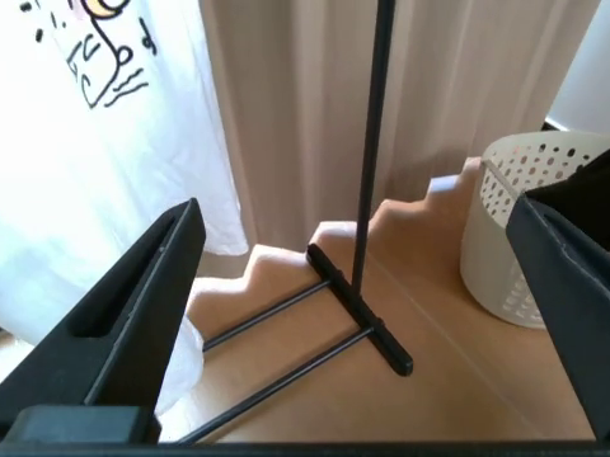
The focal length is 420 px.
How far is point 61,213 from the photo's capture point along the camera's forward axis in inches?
12.60

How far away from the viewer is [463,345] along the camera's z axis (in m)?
0.935

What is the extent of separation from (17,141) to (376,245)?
96.4 cm

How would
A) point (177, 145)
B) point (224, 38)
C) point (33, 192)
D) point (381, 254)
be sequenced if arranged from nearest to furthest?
1. point (33, 192)
2. point (177, 145)
3. point (224, 38)
4. point (381, 254)

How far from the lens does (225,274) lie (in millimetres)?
1028

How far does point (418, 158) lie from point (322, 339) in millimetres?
547

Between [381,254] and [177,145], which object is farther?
[381,254]

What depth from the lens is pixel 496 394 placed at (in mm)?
856

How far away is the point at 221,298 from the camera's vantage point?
3.455 feet

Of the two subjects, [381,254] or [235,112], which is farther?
[381,254]

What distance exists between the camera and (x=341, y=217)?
1.165 meters

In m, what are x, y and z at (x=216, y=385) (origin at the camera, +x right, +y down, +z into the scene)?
(-0.187, 0.338, 0.898)

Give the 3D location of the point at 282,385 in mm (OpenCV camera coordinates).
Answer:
(-44, 332, 875)

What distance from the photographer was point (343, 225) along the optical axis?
1206 mm

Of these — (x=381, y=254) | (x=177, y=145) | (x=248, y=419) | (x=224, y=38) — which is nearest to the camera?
(x=177, y=145)

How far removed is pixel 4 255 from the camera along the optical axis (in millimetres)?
298

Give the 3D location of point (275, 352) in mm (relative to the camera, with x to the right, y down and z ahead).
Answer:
(-64, 282, 946)

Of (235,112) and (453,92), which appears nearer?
(235,112)

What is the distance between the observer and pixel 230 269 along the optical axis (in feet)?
3.341

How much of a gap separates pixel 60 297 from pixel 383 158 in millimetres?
842

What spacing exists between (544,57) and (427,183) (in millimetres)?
505

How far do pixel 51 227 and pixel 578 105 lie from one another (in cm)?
150.3

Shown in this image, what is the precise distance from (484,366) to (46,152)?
35.94 inches
